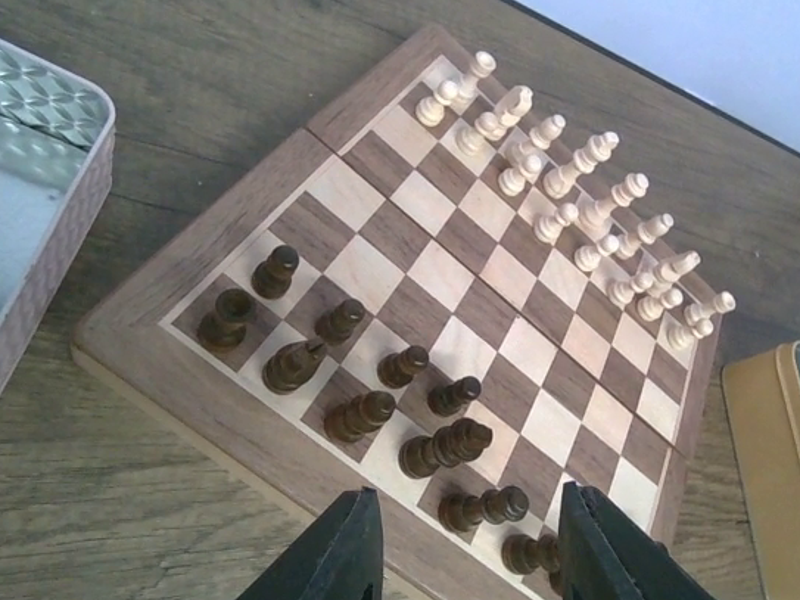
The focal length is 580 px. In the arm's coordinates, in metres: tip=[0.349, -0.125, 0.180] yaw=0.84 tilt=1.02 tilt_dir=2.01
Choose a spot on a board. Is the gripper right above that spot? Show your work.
Board: pixel (398, 221)
Spot straight below the gripper: (243, 567)
Offset right in the picture ≈ 0.044 m
Offset up in the picture ≈ 0.160 m
Picture right, in the arm's axes = (cos(yaw), sin(yaw)) = (cos(0.84), sin(0.84)) = (0.667, 0.745)
Picture up, in the arm's axes = (-sin(yaw), cos(yaw)) = (-0.745, 0.667)
Move = offset right × picture right + offset up × picture up = 0.044 × (0.667, 0.745) + 0.160 × (-0.745, 0.667) = (-0.090, 0.140) m
Target = tip + move = (0.349, -0.125) + (-0.090, 0.140) = (0.259, 0.015) m
Distance to move = √((-0.090)² + 0.140²) = 0.166 m
Lined up (within 0.02 m)? 0.166 ≥ 0.02, so no
